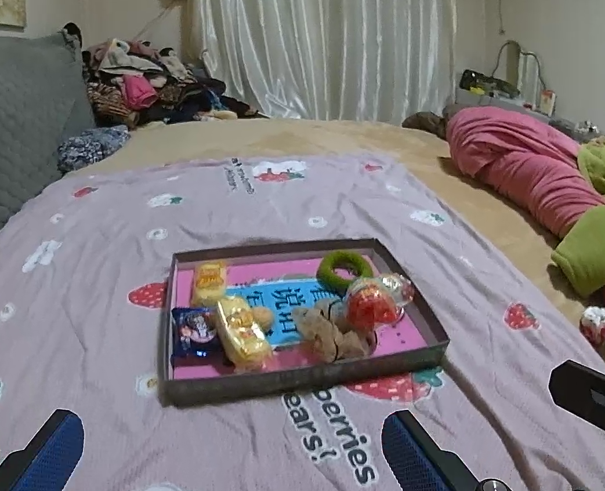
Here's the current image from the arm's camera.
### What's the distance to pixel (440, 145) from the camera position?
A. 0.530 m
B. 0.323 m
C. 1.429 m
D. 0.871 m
C

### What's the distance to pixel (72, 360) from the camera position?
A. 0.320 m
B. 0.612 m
A

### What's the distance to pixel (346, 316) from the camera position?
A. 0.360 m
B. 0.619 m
A

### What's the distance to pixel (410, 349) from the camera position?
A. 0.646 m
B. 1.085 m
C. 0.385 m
C

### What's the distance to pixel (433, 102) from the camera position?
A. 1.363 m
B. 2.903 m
B

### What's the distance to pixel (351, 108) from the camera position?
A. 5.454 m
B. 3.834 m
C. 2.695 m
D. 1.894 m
C

